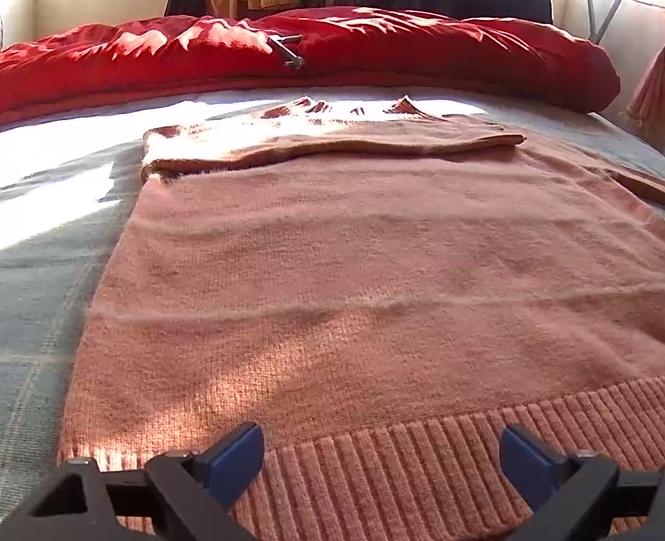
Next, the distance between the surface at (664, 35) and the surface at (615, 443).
Estimated: 231.0 cm.

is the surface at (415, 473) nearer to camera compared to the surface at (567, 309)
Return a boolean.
True

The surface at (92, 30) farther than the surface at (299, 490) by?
Around 74.5 cm, I think.

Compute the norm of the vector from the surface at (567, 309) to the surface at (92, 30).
approx 117.1 cm

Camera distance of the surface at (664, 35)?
It's roughly 149.1 cm from the lens.

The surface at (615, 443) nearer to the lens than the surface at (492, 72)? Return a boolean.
True

